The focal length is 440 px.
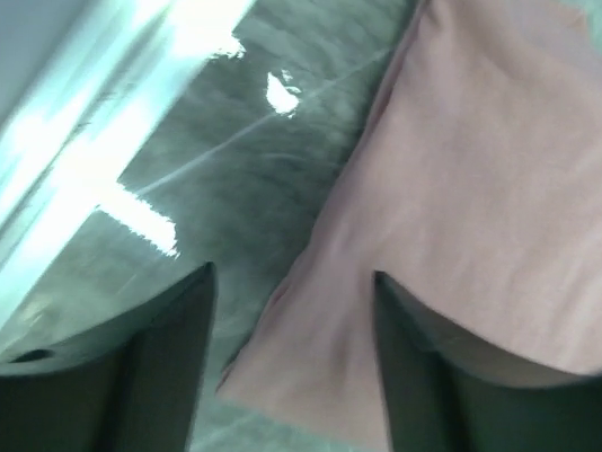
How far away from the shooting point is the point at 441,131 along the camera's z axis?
0.183 metres

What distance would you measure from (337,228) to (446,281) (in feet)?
0.191

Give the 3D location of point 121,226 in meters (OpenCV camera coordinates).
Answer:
(-0.077, 0.000, 0.190)

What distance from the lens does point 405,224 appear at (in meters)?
0.193

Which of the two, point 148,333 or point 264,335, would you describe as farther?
point 264,335

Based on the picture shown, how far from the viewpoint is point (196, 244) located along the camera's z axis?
7.77 inches

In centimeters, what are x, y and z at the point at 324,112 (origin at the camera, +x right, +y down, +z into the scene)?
(1.0, -4.9, 18.8)

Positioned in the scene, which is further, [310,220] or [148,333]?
[310,220]

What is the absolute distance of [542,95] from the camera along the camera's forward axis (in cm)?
18.6

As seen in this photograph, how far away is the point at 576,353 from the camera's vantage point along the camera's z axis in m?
0.223

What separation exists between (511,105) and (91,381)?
7.26 inches

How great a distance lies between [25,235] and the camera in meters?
0.185

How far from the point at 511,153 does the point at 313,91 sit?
0.091 m

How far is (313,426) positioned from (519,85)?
192 millimetres

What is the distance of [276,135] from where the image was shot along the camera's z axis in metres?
0.188

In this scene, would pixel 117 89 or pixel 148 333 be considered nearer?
pixel 148 333

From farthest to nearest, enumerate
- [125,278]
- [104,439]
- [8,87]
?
[125,278] > [8,87] > [104,439]

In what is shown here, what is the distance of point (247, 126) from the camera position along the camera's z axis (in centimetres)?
18.6

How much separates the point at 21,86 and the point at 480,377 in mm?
184

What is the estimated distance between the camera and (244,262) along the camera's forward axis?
20.3cm

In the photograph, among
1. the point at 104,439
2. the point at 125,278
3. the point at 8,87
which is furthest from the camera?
the point at 125,278

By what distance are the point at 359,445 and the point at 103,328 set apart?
0.626ft

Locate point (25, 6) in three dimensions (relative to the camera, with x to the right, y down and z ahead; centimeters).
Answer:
(-9.8, -7.9, 15.8)
